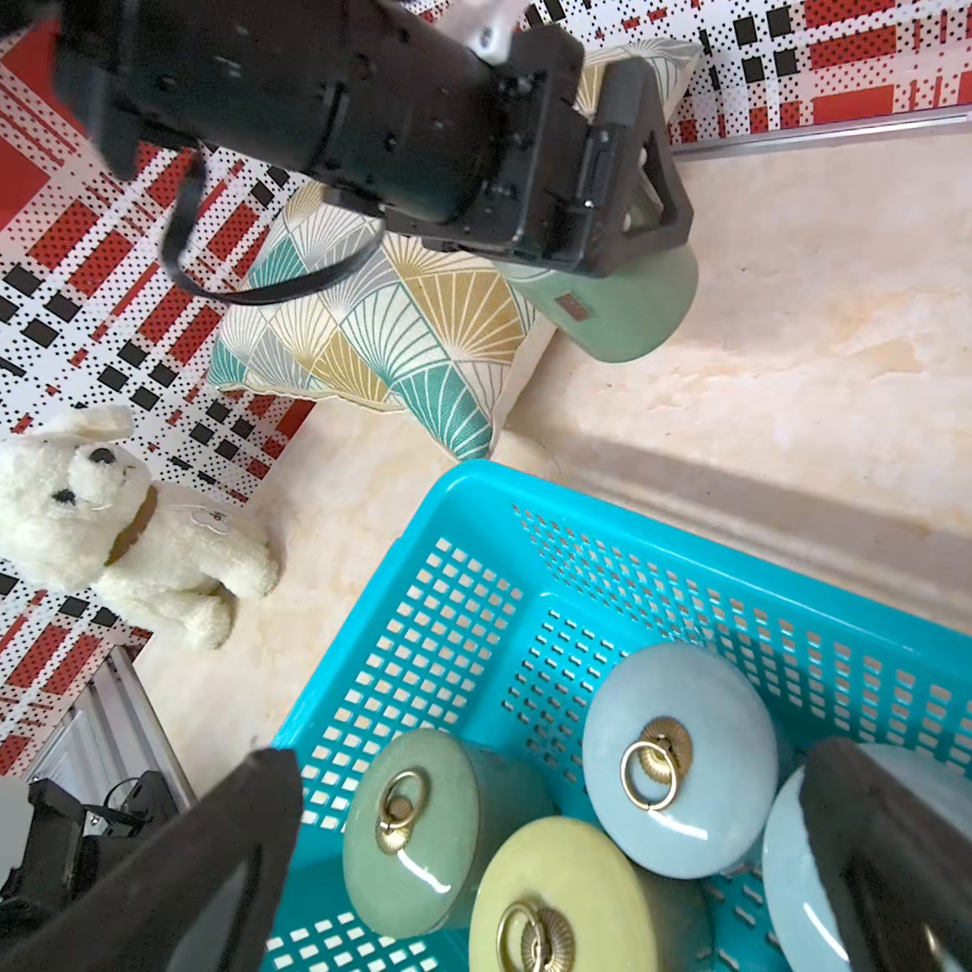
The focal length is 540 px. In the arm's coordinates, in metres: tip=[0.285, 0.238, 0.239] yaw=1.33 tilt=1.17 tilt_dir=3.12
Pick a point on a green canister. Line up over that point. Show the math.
Green canister: at (440, 801)
Spot straight below the gripper: (729, 862)
Offset right in the picture ≈ -0.128 m
Offset up in the picture ≈ 0.025 m
Picture right, in the arm's axes = (cos(yaw), sin(yaw)) = (cos(1.33), sin(1.33)) = (0.238, 0.971)
Picture up, in the arm's axes = (-sin(yaw), cos(yaw)) = (-0.971, 0.238)
Move = offset right · picture right + offset up · picture up = -0.128 · (0.238, 0.971) + 0.025 · (-0.971, 0.238) = (-0.055, -0.118) m
Goal = tip + move = (0.285, 0.238) + (-0.055, -0.118) = (0.230, 0.120) m
Distance to move = √((-0.055)² + (-0.118)²) = 0.130 m
Lined up before moving (within 0.02 m)? 0.130 ≥ 0.02, so no
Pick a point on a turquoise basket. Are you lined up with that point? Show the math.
Turquoise basket: at (526, 581)
Spot straight below the gripper: (729, 862)
Offset right in the picture ≈ -0.123 m
Offset up in the picture ≈ 0.161 m
Picture right, in the arm's axes = (cos(yaw), sin(yaw)) = (cos(1.33), sin(1.33)) = (0.238, 0.971)
Picture up, in the arm's axes = (-sin(yaw), cos(yaw)) = (-0.971, 0.238)
Move = offset right · picture right + offset up · picture up = -0.123 · (0.238, 0.971) + 0.161 · (-0.971, 0.238) = (-0.186, -0.081) m
Goal = tip + move = (0.285, 0.238) + (-0.186, -0.081) = (0.099, 0.157) m
Distance to move = √((-0.186)² + (-0.081)²) = 0.203 m
Lined up (within 0.02 m)? 0.203 ≥ 0.02, so no
